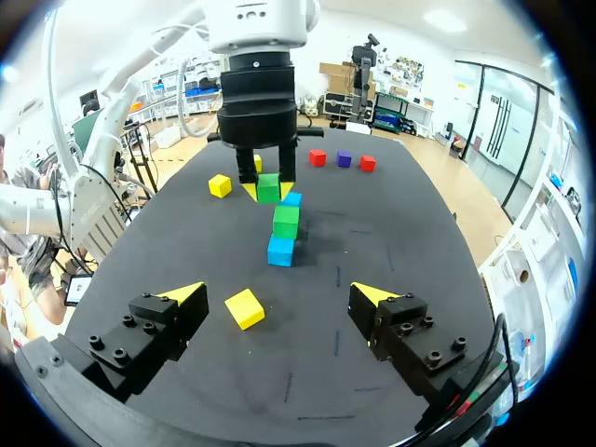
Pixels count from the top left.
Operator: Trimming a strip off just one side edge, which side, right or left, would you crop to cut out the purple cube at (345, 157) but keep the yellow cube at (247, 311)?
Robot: right
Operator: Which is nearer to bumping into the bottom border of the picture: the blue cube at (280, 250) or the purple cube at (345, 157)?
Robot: the blue cube
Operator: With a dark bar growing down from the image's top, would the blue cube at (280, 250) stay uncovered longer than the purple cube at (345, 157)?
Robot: yes
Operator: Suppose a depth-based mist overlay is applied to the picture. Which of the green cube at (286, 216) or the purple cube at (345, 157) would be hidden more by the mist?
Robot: the purple cube
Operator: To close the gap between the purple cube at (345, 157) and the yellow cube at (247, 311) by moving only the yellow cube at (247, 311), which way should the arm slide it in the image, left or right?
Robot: right
